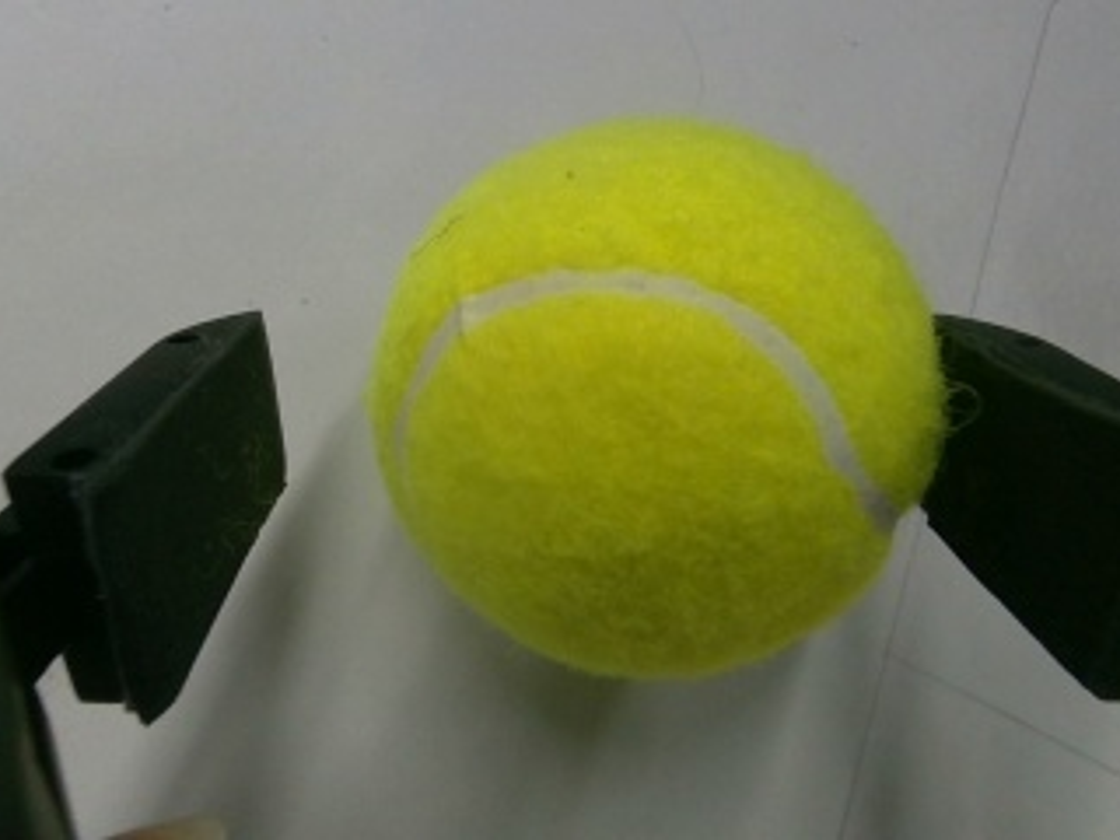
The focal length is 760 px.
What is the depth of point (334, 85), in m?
0.152
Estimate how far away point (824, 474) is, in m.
0.069
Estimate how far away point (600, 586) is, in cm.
7.1
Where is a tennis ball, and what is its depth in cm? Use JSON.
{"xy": [659, 390], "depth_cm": 6.6}
